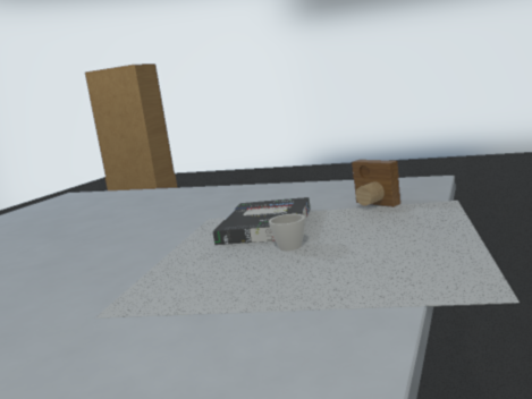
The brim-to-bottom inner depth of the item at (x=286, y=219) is 4 cm.
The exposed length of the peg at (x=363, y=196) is 4 cm.
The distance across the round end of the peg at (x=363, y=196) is 3 cm.
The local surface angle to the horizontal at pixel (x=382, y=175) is 90°.
